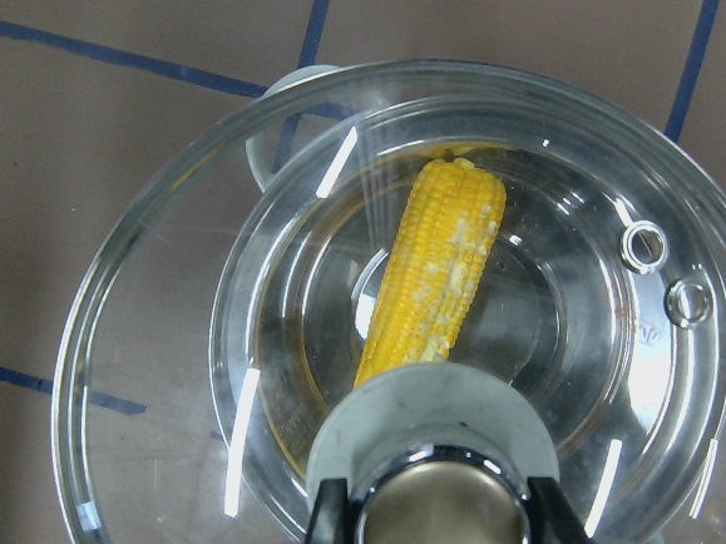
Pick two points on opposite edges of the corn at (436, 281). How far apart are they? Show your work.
Real span ~ 4.9 cm
Edge pixels: (387, 266), (476, 294)
Span in pixels = sqrt((476 - 387)**2 + (294 - 266)**2) = 93 px
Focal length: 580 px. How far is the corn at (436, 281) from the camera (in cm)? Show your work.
Distance = focal length * real span / span in pixels = 580 * 4.9 / 93 = 30.6 cm
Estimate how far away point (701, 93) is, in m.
0.37
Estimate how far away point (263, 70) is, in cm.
38.3
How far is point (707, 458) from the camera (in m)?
0.24
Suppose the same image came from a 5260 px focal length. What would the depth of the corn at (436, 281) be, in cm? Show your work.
Distance = focal length * real span / span in pixels = 5260 * 4.9 / 93 = 277.1 cm
